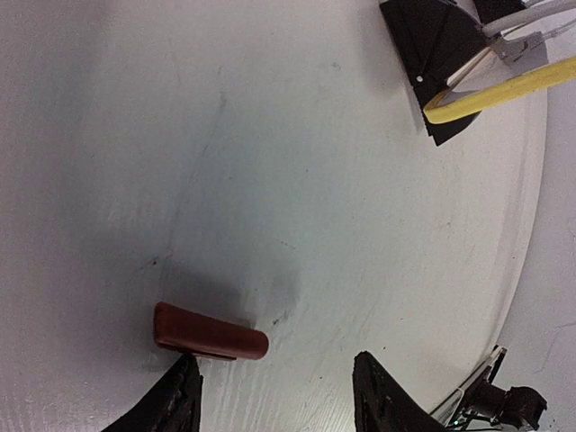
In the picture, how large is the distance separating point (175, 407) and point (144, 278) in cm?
3.7

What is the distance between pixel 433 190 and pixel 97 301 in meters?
0.178

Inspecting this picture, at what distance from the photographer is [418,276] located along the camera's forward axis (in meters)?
0.181

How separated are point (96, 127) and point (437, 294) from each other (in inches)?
9.35

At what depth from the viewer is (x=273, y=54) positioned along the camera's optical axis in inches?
3.58

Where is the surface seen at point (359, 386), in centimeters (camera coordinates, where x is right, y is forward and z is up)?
(2.5, 8.5, -5.6)

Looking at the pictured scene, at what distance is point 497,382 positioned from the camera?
0.551m

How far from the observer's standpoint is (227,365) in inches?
4.10

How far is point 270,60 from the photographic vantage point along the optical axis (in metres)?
0.091

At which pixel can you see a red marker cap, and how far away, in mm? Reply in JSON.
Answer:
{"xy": [210, 332], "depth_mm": 89}

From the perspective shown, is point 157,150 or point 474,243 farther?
point 474,243

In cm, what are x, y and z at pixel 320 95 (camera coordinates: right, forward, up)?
(1.5, 10.5, 4.2)

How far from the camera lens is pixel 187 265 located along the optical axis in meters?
0.088

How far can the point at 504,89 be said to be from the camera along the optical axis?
0.234 feet

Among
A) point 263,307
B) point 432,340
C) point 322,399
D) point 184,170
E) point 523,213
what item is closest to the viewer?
point 184,170

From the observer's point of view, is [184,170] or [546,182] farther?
[546,182]

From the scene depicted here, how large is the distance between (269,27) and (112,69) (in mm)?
52

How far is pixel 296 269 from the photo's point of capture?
0.375ft
